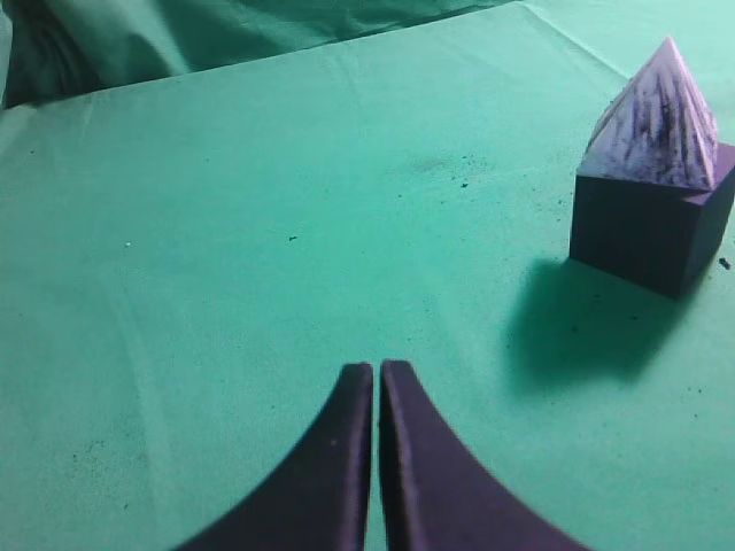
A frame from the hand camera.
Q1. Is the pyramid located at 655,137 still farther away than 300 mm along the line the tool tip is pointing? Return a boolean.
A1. false

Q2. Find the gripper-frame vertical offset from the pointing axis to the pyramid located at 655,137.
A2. up 29 mm

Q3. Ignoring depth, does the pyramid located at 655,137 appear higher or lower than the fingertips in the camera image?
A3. higher

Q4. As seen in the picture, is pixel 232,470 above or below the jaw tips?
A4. below

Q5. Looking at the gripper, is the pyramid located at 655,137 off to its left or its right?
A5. right

